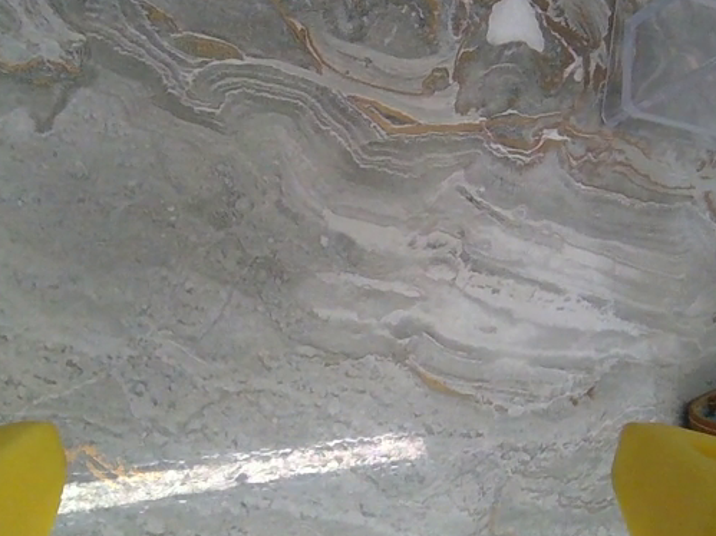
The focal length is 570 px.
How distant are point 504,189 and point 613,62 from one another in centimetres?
6.0

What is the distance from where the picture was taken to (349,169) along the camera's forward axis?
6.03 inches

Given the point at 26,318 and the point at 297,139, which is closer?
the point at 26,318

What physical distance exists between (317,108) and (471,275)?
0.069m

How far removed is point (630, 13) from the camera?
0.615 ft

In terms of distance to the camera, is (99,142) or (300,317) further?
(300,317)

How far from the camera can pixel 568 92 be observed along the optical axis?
0.595 feet

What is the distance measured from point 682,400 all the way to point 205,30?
0.710ft

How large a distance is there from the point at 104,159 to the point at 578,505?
0.195 m

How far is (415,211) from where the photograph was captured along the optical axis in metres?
0.164

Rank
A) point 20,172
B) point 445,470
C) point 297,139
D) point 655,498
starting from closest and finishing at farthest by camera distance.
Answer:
point 655,498, point 20,172, point 297,139, point 445,470

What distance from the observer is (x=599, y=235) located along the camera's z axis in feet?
0.640

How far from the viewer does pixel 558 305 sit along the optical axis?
0.192 meters

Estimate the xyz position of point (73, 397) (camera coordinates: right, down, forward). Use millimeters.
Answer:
(-68, 31, 131)

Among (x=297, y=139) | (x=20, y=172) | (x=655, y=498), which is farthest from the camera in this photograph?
(x=297, y=139)

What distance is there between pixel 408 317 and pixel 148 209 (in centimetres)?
7.9

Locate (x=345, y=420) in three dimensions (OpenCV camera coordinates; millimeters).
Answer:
(-4, 44, 163)

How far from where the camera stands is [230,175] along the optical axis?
14.0 cm

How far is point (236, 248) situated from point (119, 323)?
0.109 feet

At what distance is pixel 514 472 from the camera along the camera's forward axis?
193 mm

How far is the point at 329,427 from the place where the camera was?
162 mm

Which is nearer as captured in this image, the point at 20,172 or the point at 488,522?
the point at 20,172

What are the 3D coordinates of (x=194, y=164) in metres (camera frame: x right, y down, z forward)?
(-0.040, -0.026, 0.136)
